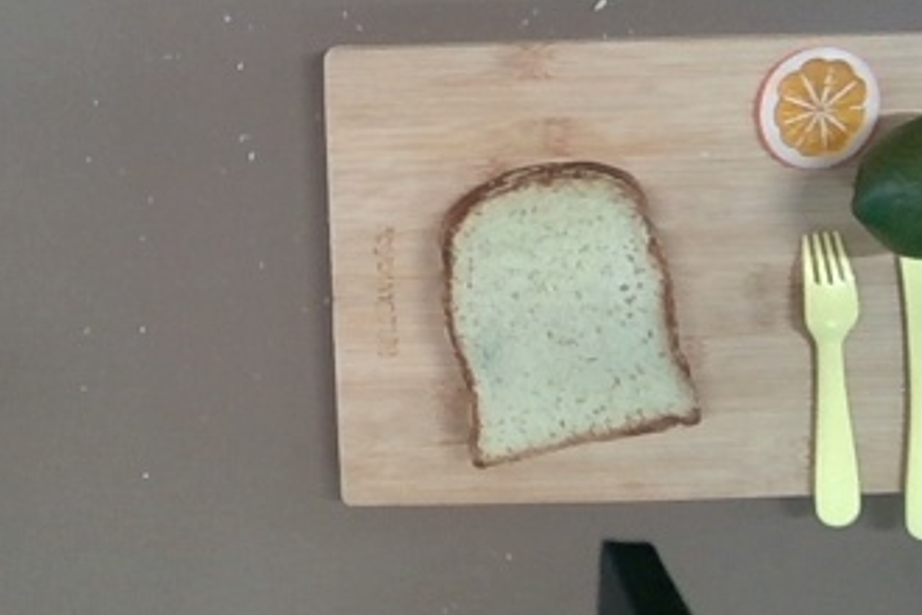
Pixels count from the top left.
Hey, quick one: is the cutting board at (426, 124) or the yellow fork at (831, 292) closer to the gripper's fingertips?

The cutting board.

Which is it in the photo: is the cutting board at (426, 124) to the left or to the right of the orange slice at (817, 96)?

Left.

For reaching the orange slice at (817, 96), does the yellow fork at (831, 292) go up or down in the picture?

Up.

